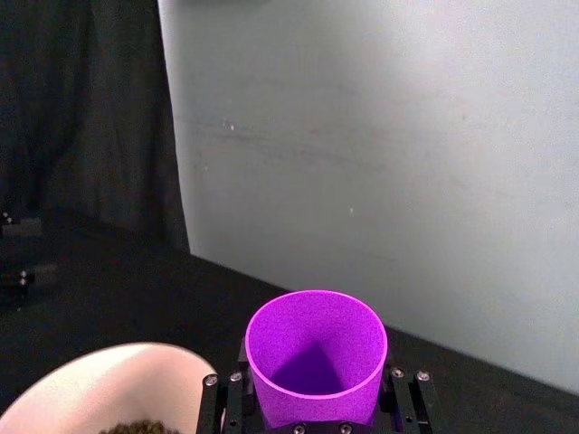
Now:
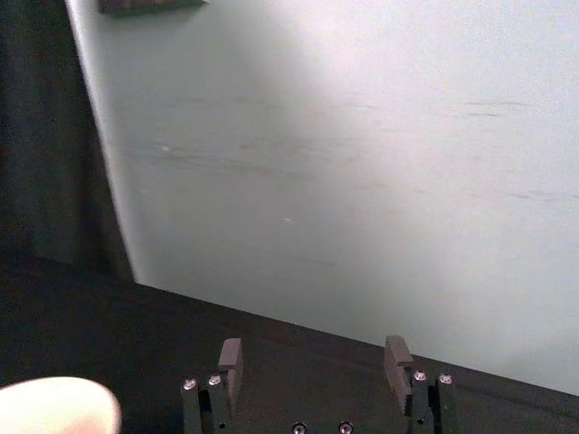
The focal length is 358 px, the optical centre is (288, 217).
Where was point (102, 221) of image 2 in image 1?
[165, 194]
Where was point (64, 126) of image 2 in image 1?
[139, 98]
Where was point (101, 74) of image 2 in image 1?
[176, 49]
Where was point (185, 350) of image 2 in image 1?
hidden
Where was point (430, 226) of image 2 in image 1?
[508, 232]
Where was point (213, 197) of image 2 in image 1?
[275, 180]
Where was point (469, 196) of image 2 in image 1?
[560, 204]
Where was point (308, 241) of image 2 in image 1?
[370, 235]
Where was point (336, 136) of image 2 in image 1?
[415, 128]
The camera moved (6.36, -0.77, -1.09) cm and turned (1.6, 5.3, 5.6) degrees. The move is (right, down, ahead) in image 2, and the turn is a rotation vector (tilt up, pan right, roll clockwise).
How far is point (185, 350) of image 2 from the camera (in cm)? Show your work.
Match in image 1: hidden, so can't triangulate
Depth ≈ 42.6 cm
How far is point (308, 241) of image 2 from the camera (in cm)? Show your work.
Match in image 1: (370, 235)
Lens distortion: small
With the camera's turn undone = (370, 235) rotated by (-1.6, -5.3, -5.6) degrees = (338, 238)
Parallax in x = 338 - 308 = 30 px
Pixels from centre = 338 - 288 = 50 px
Depth = (focal length × move right - pixels from centre × move ahead) / parallax = (358 × 6.36 - 50 × (-1.09)) / 30 = (2276.88 - (-54.5)) / 30 = 2331.38 / 30 = 77.7 cm
